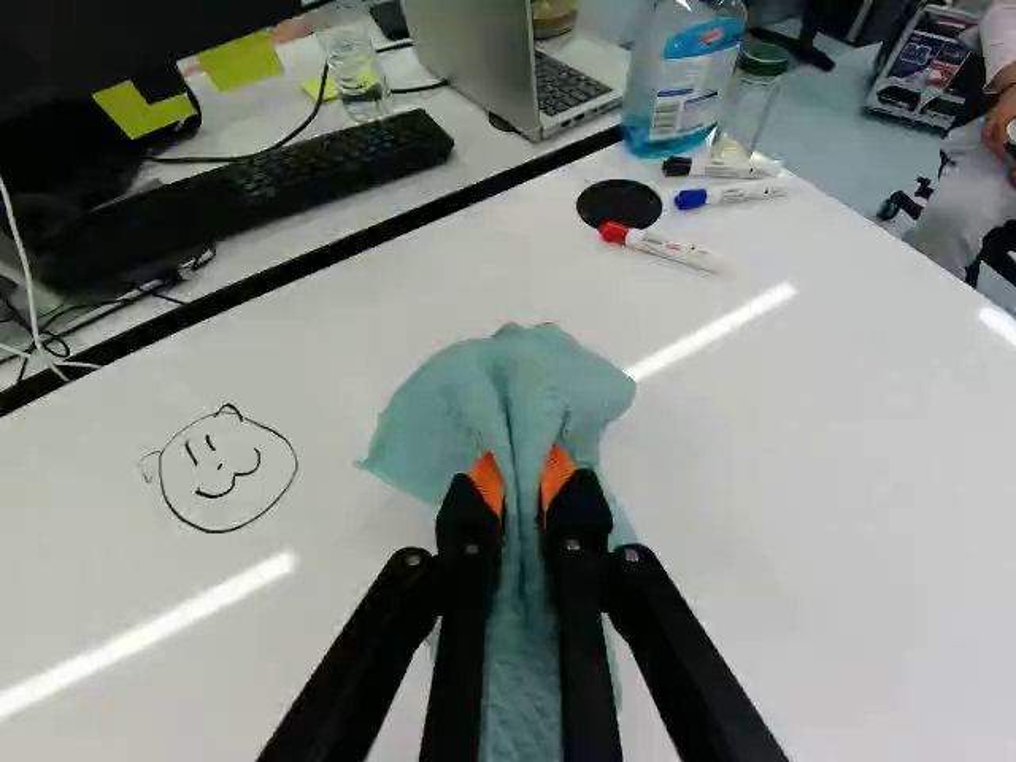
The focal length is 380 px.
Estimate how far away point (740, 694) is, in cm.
8.5
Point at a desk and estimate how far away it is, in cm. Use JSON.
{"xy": [842, 477], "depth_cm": 25.6}
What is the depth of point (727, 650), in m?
0.215
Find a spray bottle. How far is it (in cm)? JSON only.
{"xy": [683, 78], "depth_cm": 37.5}
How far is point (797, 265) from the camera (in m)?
0.349
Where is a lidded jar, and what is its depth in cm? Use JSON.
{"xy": [751, 99], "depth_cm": 37.3}
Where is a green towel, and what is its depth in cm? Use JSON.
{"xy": [508, 381], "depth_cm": 18.2}
